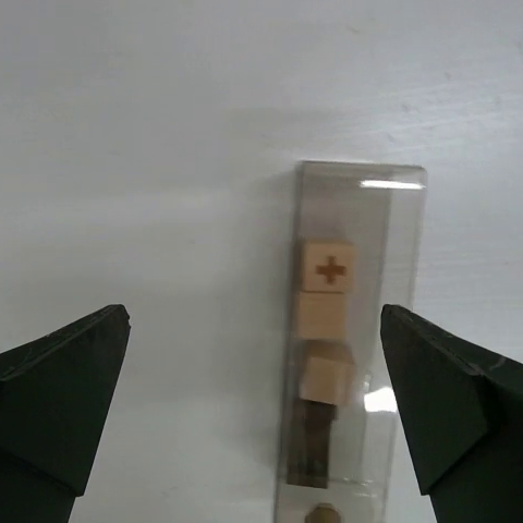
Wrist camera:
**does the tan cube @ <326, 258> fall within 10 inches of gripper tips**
Yes

